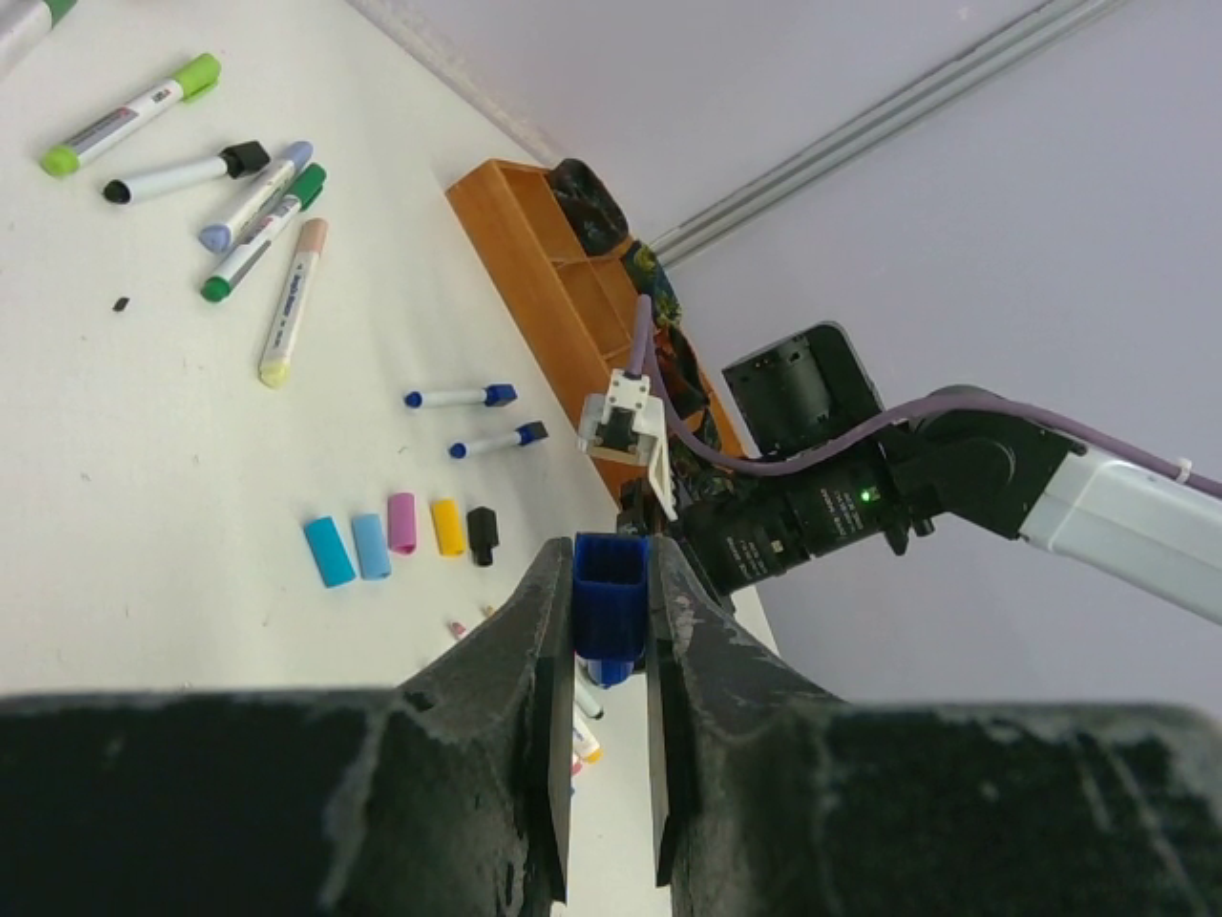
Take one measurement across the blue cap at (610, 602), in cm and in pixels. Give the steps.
True size: about 2.8 cm
Edges: (610, 533), (610, 684)
Size in the image = 684 - 533 = 151 px
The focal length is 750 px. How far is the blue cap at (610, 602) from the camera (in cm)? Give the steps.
Depth = focal length * true size / size in the image = 750 * 2.8 / 151 = 13.9 cm
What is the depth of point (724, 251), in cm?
97.2
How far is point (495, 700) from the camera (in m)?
0.07
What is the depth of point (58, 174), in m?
0.29
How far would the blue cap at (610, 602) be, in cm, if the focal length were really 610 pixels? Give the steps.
Depth = focal length * true size / size in the image = 610 * 2.8 / 151 = 11.3 cm
